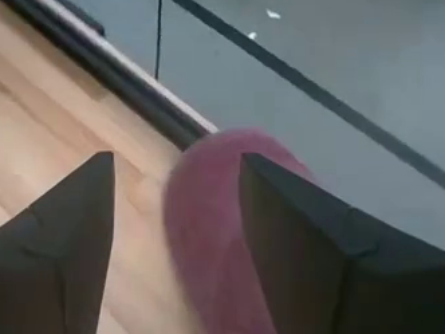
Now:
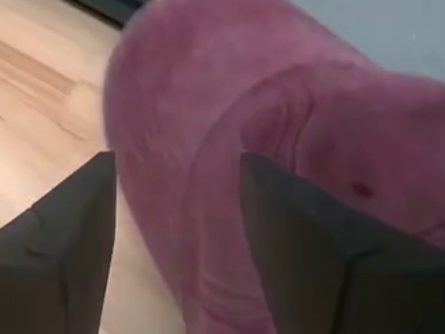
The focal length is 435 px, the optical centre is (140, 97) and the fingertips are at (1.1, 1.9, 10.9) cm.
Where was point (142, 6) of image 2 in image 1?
[202, 136]
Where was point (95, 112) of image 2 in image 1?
[157, 198]
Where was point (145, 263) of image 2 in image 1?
[188, 314]
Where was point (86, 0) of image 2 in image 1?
[161, 123]
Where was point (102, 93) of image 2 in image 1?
[164, 187]
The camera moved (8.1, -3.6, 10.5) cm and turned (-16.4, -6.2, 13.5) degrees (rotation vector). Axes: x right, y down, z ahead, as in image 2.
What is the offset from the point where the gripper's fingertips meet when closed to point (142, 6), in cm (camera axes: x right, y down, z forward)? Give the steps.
Match in image 1: (202, 136)
Lens distortion: small
With the camera's turn undone = (202, 136) rotated by (16.4, 6.2, -13.5) degrees = (245, -11)
Parallax in x = 245 - 142 = 103 px
Pixels from centre = 245 - 140 = 105 px
Depth = (focal length * move right - pixels from centre * move ahead) / parallax = (435 * 8.1 - 105 * 10.5) / 103 = (3523.5 - 1102.5) / 103 = 2421 / 103 = 23.5 cm
Right of the camera = (x - centre x) * depth / focal length = (142 - 140) * 23.5 / 435 = 0.1 cm
Down from the camera = (y - centre y) * depth / focal length = (6 - 97) * 23.5 / 435 = -4.9 cm
From the fingertips = (right, down, depth) - fingertips = (0.1, -4.9, 23.5) - (1.1, 1.9, 10.9) = (-1.0, -6.8, 12.6) cm
Would the fingertips close on that exact spot? no
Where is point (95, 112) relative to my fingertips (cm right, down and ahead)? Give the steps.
Match in image 1: (157, 198)
Lens distortion: small
With the camera's turn undone = (157, 198) rotated by (16.4, 6.2, -13.5) degrees = (212, 61)
Parallax in x = 212 - 95 = 117 px
Pixels from centre = 212 - 140 = 72 px
Depth = (focal length * move right - pixels from centre * move ahead) / parallax = (435 * 8.1 - 72 * 10.5) / 117 = (3523.5 - 756) / 117 = 2767.5 / 117 = 23.7 cm
Right of the camera = (x - centre x) * depth / focal length = (95 - 140) * 23.7 / 435 = -2.5 cm
Down from the camera = (y - centre y) * depth / focal length = (112 - 97) * 23.7 / 435 = 0.8 cm
From the fingertips = (right, down, depth) - fingertips = (-2.5, 0.8, 23.7) - (1.1, 1.9, 10.9) = (-3.6, -1.1, 12.8) cm
Would the fingertips close on that exact spot? no
